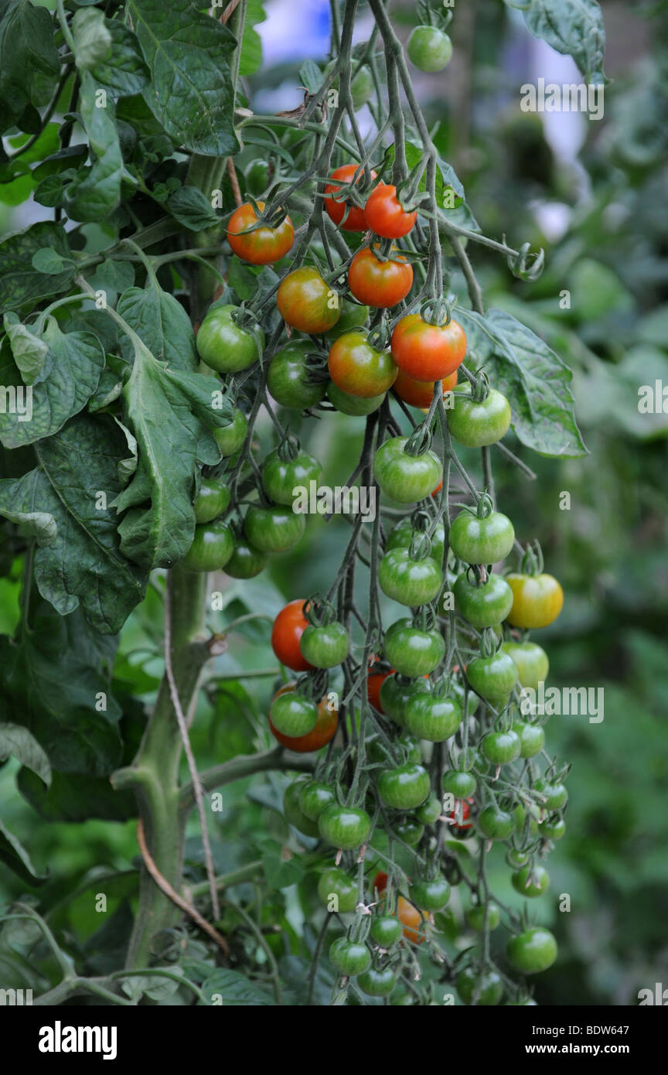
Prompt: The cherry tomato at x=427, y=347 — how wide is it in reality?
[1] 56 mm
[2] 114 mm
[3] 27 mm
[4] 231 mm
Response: [3]

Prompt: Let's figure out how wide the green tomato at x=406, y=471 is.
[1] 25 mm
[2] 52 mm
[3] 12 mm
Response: [1]

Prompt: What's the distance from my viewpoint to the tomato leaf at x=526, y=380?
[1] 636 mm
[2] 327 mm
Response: [1]

